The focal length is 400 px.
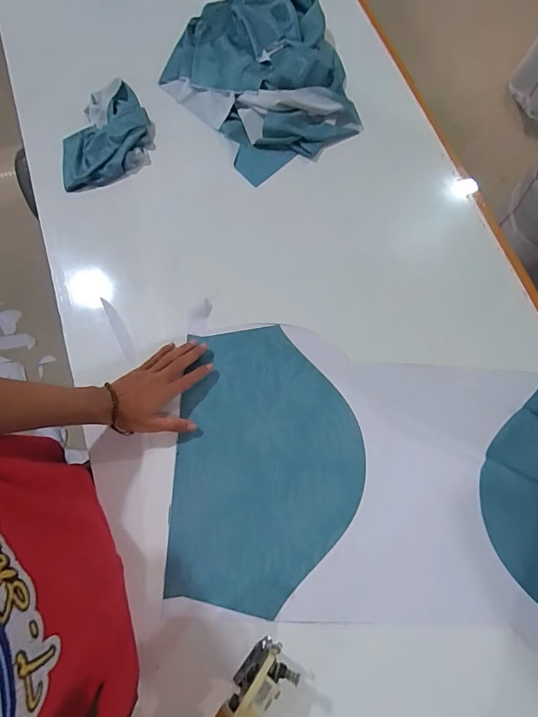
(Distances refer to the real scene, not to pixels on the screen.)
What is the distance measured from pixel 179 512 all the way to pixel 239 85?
780 millimetres

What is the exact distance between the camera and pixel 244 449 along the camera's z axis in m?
0.615

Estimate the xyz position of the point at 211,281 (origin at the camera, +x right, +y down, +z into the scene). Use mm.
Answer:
(-133, -180, 938)

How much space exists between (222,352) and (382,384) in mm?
268

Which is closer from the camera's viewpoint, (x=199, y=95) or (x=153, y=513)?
(x=153, y=513)

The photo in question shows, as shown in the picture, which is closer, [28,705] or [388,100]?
[28,705]

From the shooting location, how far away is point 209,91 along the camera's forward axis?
79.0 cm

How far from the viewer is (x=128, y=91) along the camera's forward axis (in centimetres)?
78.4

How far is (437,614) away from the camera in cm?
54.9

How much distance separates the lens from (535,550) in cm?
58.3

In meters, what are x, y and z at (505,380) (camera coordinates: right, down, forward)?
(0.384, 0.035, 0.653)

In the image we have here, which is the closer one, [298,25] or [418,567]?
[418,567]

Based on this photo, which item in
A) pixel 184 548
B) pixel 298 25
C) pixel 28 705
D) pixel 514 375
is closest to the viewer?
pixel 28 705

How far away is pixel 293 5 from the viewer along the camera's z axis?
0.799 m

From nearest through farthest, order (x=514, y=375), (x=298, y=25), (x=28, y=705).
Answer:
(x=28, y=705), (x=514, y=375), (x=298, y=25)

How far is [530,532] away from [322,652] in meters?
0.344

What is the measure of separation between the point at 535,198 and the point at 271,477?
1167 millimetres

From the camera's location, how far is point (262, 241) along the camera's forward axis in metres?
0.858

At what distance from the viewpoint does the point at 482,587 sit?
55.2 cm

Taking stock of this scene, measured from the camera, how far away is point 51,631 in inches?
12.80

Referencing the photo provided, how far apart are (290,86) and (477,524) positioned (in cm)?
79.7

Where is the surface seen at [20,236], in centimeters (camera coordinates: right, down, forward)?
(-114.4, -56.4, 185.3)

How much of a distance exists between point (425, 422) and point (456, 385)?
0.079m
